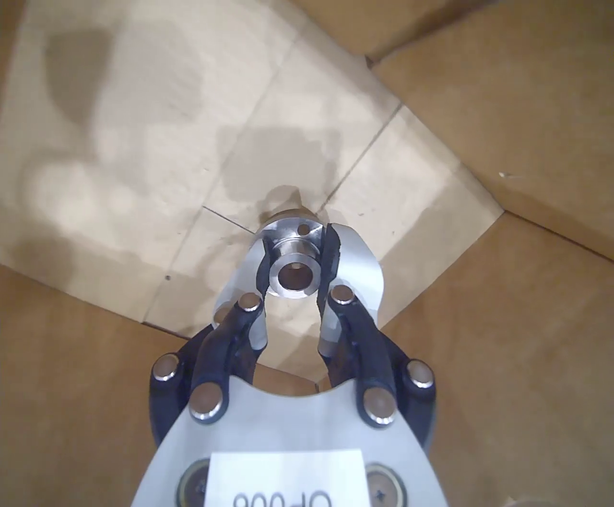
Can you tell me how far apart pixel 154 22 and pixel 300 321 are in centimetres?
20.8

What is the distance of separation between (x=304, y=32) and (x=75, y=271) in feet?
0.648

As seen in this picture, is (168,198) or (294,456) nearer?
(294,456)

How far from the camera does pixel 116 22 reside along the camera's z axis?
0.314 ft

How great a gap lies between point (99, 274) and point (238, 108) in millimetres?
140

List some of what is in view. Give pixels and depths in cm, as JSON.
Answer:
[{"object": "small shiny metal flanged fitting", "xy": [292, 280], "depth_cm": 12.7}]

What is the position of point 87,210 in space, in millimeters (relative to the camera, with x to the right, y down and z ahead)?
(-125, -22, 130)

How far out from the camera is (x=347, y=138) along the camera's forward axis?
13.2 centimetres

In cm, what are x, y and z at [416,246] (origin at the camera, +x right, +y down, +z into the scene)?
(8.9, 0.0, 17.2)

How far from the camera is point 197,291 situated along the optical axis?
16.6cm

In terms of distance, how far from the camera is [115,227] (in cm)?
13.7

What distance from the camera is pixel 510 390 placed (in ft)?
0.365

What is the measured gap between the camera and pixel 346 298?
87mm

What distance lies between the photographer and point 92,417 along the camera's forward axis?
4.72 inches

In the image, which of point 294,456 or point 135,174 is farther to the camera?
point 135,174

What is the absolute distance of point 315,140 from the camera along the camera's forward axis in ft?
0.431

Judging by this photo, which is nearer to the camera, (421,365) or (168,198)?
(421,365)

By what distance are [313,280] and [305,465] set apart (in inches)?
3.32
